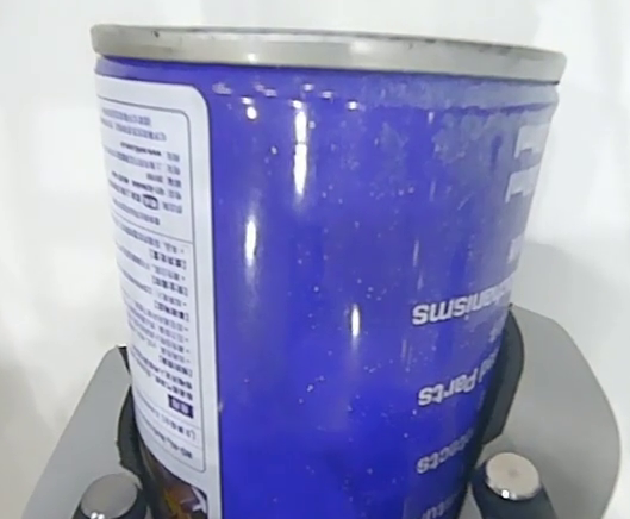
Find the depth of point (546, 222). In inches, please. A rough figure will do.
The camera is 5 in from point (546, 222).

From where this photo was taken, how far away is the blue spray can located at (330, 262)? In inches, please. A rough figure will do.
The blue spray can located at (330, 262) sits about 3 in away.

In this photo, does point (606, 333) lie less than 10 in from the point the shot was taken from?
yes

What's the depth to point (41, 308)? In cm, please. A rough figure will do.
17 cm, roughly.

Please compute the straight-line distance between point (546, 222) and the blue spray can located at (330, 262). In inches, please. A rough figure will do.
About 3 in apart.

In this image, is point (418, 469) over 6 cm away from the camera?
yes

